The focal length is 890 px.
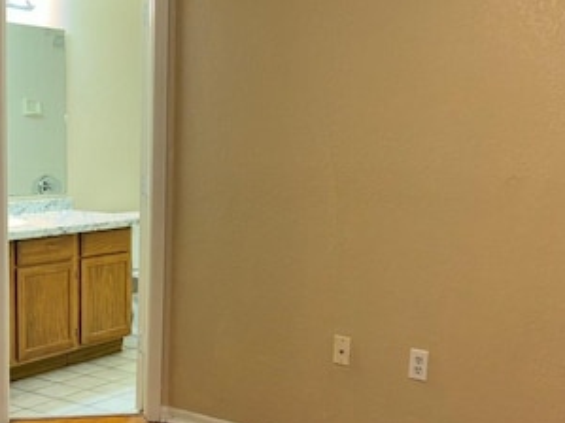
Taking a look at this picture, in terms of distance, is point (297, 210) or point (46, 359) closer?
point (297, 210)

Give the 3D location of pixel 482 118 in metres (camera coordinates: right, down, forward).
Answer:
(0.70, -0.32, 3.17)

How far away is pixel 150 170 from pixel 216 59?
563mm

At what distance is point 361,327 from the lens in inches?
137

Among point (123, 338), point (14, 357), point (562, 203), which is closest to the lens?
point (562, 203)

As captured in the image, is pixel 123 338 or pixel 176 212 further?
pixel 123 338

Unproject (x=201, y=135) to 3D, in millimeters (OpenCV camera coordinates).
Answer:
(-351, -326, 3816)

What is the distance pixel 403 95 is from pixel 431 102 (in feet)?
0.38

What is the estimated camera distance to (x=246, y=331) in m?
3.78

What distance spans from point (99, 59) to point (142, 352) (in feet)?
6.94

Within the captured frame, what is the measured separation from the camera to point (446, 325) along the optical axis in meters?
3.29

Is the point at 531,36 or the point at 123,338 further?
the point at 123,338

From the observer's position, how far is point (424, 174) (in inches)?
130

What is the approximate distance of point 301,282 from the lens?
11.9ft

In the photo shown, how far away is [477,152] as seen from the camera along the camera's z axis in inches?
126

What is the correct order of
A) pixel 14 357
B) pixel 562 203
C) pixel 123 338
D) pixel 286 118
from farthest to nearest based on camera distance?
1. pixel 123 338
2. pixel 14 357
3. pixel 286 118
4. pixel 562 203

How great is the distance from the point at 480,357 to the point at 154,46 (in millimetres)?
1866

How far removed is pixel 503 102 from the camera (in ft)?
10.3

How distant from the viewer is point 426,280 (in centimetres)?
332

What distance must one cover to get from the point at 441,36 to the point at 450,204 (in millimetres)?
598

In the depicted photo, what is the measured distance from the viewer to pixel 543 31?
3048mm

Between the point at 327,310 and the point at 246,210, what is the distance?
1.80 ft

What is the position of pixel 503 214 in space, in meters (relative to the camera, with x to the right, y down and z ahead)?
(0.77, 0.01, 3.15)
